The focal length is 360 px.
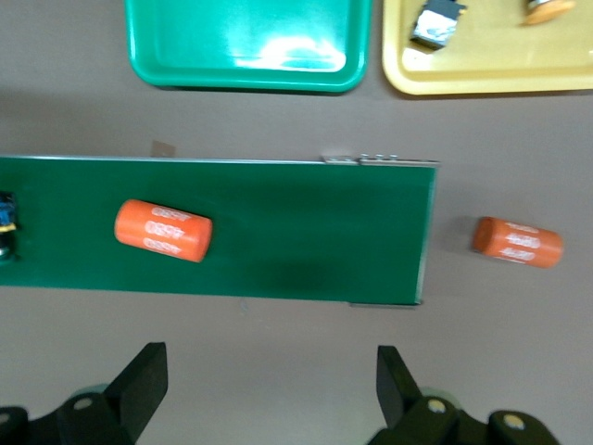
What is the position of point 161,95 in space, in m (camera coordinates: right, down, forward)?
(-0.158, -0.149, 0.411)

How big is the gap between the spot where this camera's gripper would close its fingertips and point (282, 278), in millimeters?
223

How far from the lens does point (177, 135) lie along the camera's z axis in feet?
1.388

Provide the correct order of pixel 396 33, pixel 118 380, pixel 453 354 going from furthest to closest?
pixel 453 354 > pixel 396 33 > pixel 118 380

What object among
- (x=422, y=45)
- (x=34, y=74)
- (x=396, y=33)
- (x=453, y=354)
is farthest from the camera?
(x=453, y=354)

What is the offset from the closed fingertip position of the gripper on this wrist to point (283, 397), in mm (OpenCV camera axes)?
(-12, 192, 354)

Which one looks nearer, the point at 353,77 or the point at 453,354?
the point at 353,77

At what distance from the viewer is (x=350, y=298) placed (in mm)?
390

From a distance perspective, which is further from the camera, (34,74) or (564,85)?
(34,74)

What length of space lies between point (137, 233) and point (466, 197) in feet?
1.212

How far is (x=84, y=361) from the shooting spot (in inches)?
20.44

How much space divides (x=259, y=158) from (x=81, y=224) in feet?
0.684

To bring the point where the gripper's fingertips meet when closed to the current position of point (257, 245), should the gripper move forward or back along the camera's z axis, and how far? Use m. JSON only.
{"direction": "forward", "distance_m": 0.215}

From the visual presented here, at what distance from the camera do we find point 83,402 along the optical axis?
10.6 cm

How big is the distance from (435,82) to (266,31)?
0.188m

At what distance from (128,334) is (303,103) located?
394 millimetres

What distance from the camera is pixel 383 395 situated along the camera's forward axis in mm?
137

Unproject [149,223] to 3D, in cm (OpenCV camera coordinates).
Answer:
(-14.8, 0.0, 35.5)

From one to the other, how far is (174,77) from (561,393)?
25.24 inches

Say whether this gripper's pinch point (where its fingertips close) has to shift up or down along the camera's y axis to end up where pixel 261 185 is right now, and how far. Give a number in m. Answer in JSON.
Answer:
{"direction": "up", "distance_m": 0.098}

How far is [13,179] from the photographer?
0.376 meters

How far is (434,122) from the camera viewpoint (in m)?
0.404

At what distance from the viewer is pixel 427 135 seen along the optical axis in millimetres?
408

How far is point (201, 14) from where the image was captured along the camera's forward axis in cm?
38.5

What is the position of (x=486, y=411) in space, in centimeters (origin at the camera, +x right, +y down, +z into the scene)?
(26.8, 26.7, 50.6)

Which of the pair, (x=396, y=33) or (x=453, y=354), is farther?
(x=453, y=354)

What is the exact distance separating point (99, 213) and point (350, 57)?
12.41 inches
